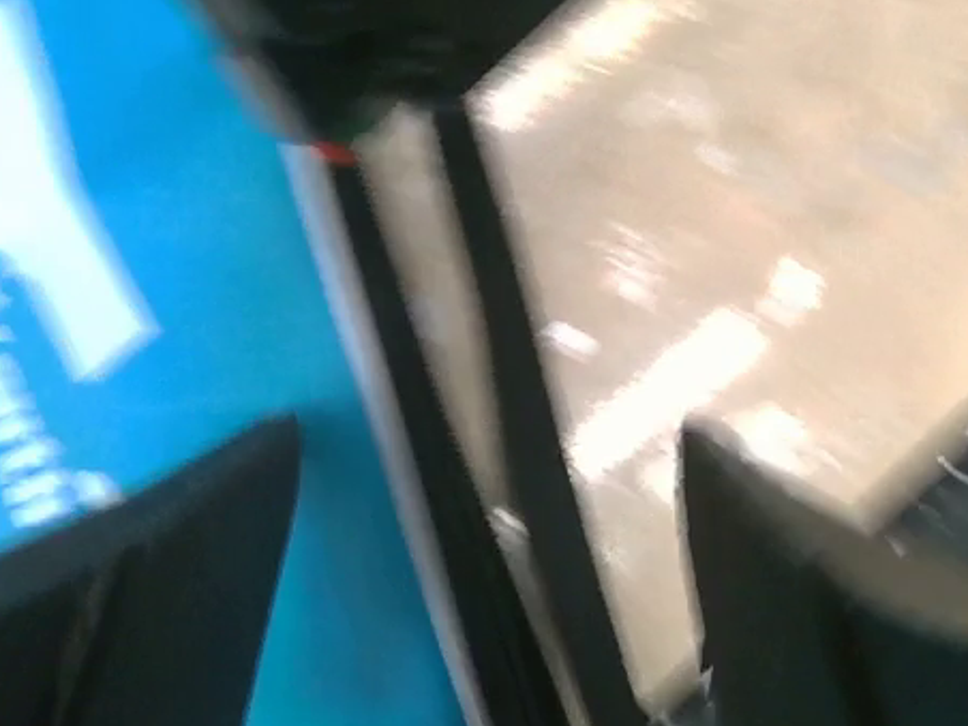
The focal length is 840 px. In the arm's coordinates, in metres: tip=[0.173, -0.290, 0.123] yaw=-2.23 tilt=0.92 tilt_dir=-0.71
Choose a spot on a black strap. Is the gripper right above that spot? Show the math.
Black strap: pixel (532, 448)
Spot straight below the gripper: (472, 417)
Offset right in the picture ~ 0.018 m
Offset up in the picture ~ -0.009 m
Picture right, in the arm's axes = (cos(yaw), sin(yaw)) = (cos(-2.23), sin(-2.23)) = (-0.612, -0.790)
Picture up, in the arm's axes = (-sin(yaw), cos(yaw)) = (0.790, -0.612)
Move = offset right * picture right + offset up * picture up = 0.018 * (-0.612, -0.790) + (-0.009) * (0.790, -0.612) = (-0.018, -0.009) m
Goal = tip + move = (0.173, -0.290) + (-0.018, -0.009) = (0.155, -0.299) m
Length of the move = sqrt((-0.018)**2 + (-0.009)**2) = 0.02012 m
Lined up (within 0.02 m)? 0.02012 >= 0.02, so no
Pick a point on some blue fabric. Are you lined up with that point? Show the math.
Blue fabric: pixel (28, 367)
Spot straight below the gripper: (472, 417)
Offset right in the picture ~ -0.096 m
Offset up in the picture ~ 0.015 m
Picture right, in the arm's axes = (cos(yaw), sin(yaw)) = (cos(-2.23), sin(-2.23)) = (-0.612, -0.790)
Picture up, in the arm's axes = (-sin(yaw), cos(yaw)) = (0.790, -0.612)
Move = offset right * picture right + offset up * picture up = -0.096 * (-0.612, -0.790) + 0.015 * (0.790, -0.612) = (0.071, 0.067) m
Goal = tip + move = (0.173, -0.290) + (0.071, 0.067) = (0.244, -0.223) m
Length of the move = sqrt(0.071**2 + 0.067**2) = 0.098 m
Lined up (within 0.02 m)? 0.098 >= 0.02, so no
